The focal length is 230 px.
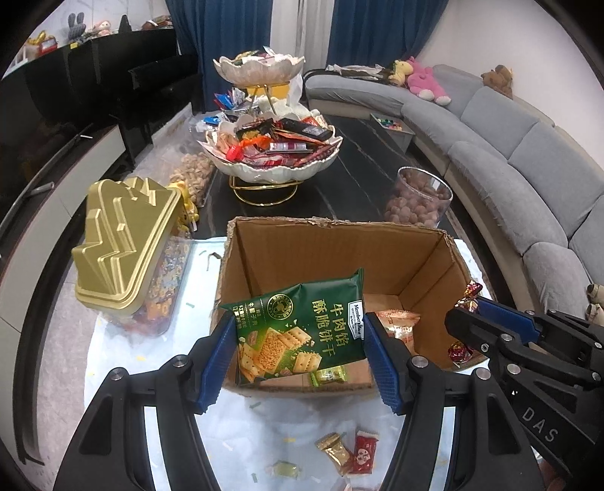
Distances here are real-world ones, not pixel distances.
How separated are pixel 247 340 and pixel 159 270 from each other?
0.721ft

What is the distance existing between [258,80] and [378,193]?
36.5cm

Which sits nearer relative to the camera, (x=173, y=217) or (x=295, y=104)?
(x=173, y=217)

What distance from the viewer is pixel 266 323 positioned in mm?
114

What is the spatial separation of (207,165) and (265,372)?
524mm

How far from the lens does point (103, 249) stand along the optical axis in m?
0.19

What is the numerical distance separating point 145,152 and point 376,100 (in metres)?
1.85

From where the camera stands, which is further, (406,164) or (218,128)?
(406,164)

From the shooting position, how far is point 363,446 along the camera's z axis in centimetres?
19.4

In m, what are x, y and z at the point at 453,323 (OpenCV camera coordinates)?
(0.094, 0.040, 0.115)

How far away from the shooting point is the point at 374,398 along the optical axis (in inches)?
9.67

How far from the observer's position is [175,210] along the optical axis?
29.7 centimetres

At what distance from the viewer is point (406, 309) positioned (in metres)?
0.31

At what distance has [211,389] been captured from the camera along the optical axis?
0.07 meters

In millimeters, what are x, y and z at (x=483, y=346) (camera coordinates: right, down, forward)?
(95, 47, 85)

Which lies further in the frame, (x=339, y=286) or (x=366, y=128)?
(x=366, y=128)

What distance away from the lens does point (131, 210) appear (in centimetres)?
22.7

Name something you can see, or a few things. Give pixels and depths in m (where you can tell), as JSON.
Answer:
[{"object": "gold-lidded candy container", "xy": [124, 245], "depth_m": 0.216}, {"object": "open cardboard box", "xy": [340, 242], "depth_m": 0.234}, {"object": "grey sofa", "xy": [509, 159]}, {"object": "green biscuit packet", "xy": [298, 328], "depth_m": 0.115}, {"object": "two-tier white bowl stand", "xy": [272, 151], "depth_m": 0.379}]
